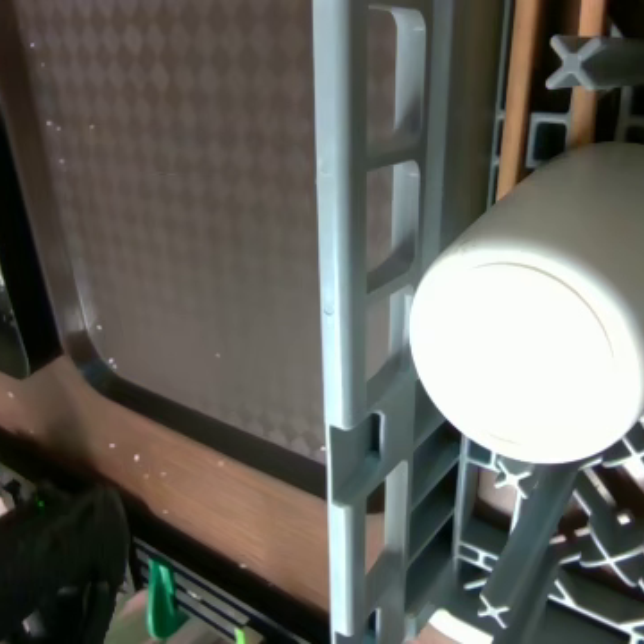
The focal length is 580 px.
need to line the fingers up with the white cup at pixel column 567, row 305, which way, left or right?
right
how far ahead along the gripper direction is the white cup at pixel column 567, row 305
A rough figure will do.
approximately 0.04 m
